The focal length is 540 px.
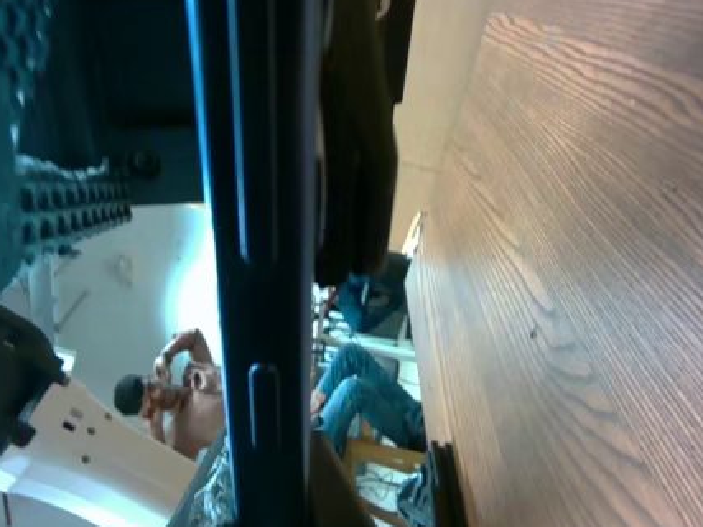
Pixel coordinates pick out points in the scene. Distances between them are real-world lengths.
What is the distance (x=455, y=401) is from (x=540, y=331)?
17.9cm

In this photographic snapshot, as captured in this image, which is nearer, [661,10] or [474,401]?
[661,10]

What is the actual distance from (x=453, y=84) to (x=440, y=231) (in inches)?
9.21

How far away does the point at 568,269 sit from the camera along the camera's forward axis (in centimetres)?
36.5

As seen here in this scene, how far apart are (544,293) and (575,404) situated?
0.291 feet

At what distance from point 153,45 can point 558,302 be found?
12.60 inches

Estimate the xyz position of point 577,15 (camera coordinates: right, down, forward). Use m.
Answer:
(0.172, -0.190, 0.427)

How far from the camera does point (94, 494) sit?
12.44 inches

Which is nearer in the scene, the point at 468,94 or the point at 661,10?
the point at 661,10

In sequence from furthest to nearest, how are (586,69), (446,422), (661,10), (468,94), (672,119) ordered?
(468,94) → (446,422) → (586,69) → (661,10) → (672,119)

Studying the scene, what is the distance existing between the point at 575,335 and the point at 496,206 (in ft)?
0.689

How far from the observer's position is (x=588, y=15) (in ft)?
1.340

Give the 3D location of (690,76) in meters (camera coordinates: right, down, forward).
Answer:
(0.169, -0.094, 0.286)

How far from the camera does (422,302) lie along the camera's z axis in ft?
2.508

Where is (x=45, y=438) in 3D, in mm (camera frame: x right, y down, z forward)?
(-186, 107, 305)

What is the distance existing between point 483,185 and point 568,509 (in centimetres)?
34.9

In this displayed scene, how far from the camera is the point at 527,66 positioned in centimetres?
51.2

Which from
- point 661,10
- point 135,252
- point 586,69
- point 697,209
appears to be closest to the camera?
point 697,209

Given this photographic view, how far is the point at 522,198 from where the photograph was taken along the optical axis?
0.464 m

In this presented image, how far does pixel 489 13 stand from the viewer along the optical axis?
68.6cm

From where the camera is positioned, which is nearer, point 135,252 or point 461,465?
point 461,465

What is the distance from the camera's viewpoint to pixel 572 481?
0.313m

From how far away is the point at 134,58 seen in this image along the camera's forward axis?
113 millimetres
